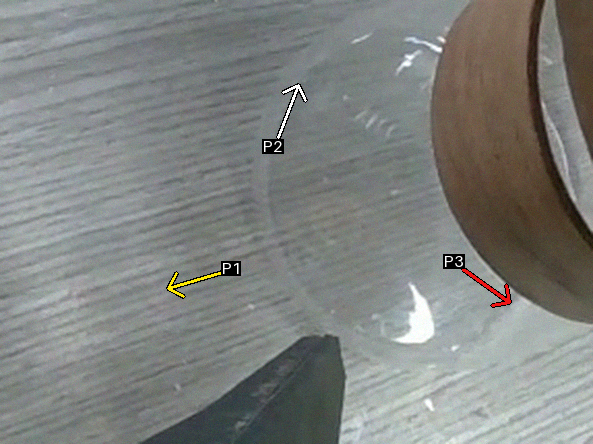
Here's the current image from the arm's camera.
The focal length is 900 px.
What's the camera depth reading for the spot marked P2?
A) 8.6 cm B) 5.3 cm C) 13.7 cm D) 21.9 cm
D
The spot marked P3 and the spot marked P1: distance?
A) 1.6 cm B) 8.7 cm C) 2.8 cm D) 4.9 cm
B
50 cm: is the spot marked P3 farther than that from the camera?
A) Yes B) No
B
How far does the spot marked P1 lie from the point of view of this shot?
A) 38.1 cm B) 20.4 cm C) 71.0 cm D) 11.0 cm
B
